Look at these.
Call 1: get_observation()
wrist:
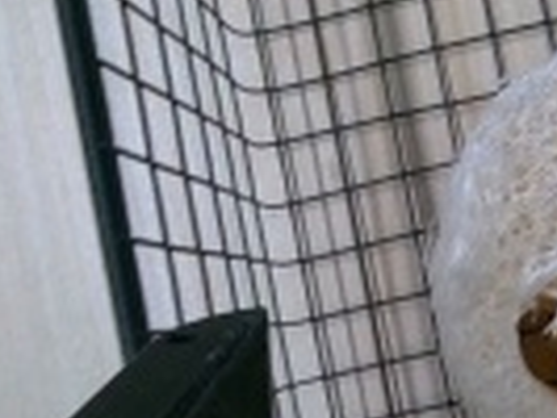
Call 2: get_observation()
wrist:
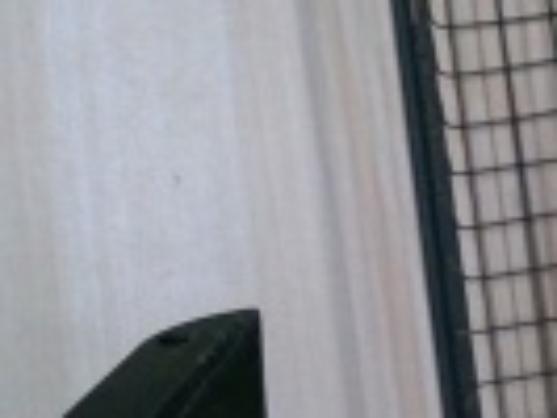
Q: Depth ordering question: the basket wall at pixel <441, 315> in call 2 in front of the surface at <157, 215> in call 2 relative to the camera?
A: Yep.
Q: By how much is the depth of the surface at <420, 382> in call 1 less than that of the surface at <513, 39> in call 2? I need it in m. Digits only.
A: 0.033
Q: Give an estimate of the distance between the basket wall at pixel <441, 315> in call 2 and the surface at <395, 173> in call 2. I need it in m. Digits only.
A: 0.091
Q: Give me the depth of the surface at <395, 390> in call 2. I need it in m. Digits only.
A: 0.228
